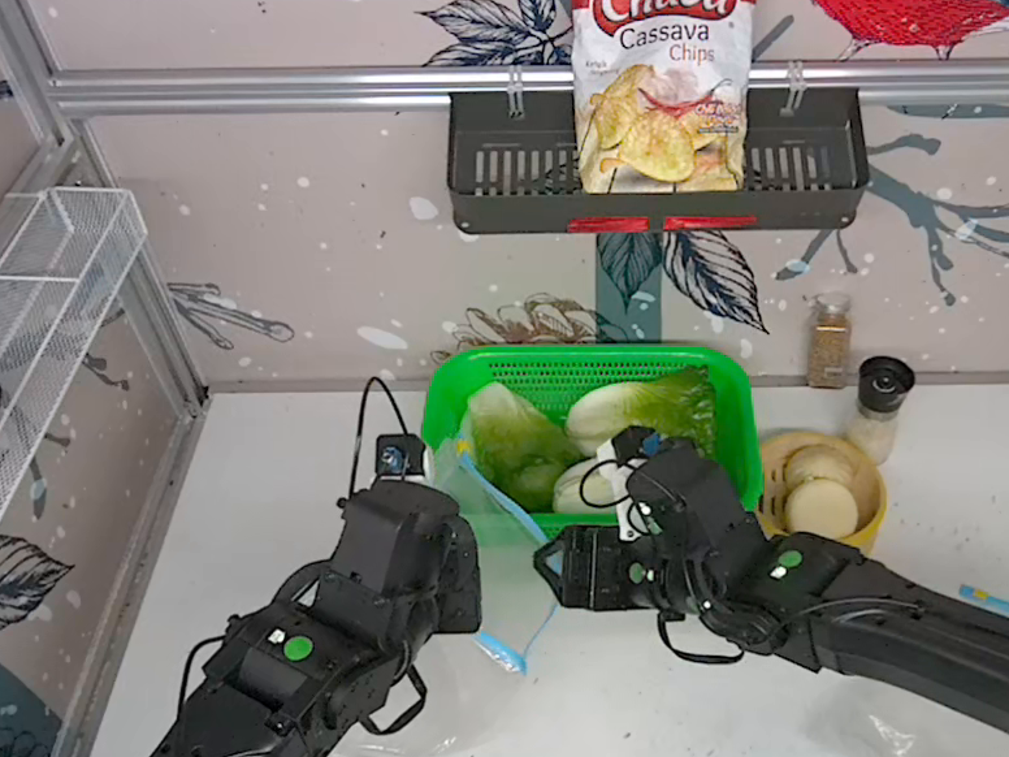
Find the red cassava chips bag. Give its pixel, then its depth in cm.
(662, 1), 86.4 cm
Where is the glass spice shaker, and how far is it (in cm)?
(830, 320), 120.4 cm
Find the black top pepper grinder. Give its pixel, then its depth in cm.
(884, 381), 108.1 cm
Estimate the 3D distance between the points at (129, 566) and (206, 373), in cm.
28.4
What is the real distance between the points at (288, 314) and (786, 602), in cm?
83.8
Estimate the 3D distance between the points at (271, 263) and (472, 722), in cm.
61.7
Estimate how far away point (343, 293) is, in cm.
117.9
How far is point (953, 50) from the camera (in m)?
0.969
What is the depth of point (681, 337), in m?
1.221
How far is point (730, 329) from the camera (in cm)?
124.0
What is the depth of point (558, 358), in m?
1.155
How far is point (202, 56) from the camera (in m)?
0.942
